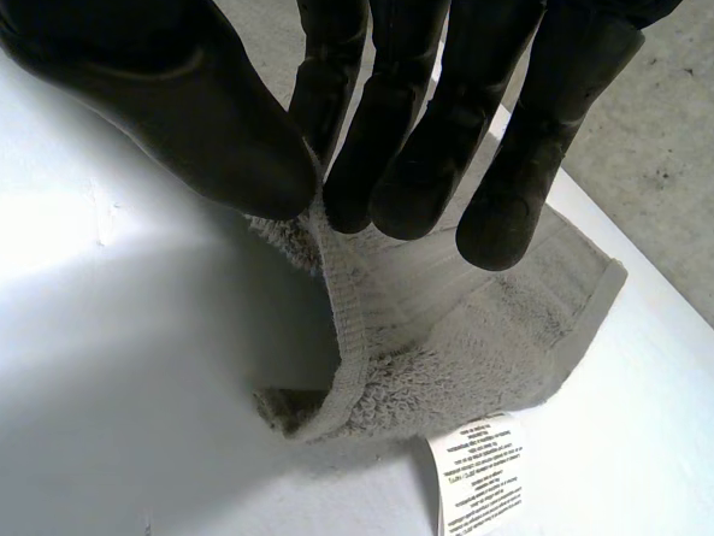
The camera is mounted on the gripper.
The camera sees the point at (685,66) at a depth of fifty-five centimetres.
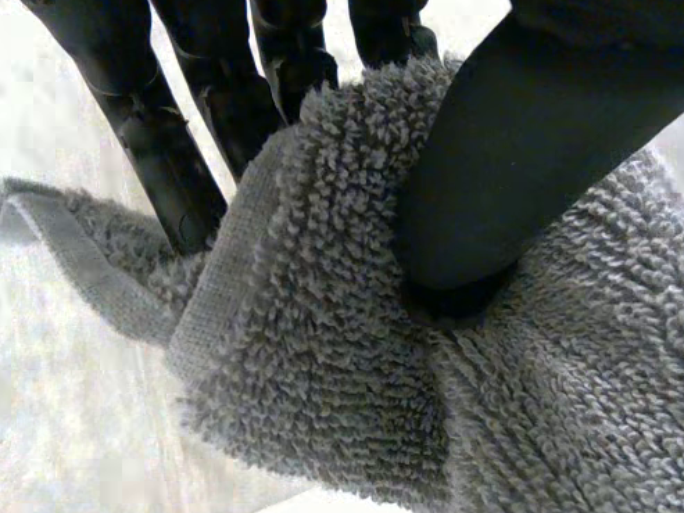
The camera sees the point at (99,341) at a depth of sixty-one centimetres.
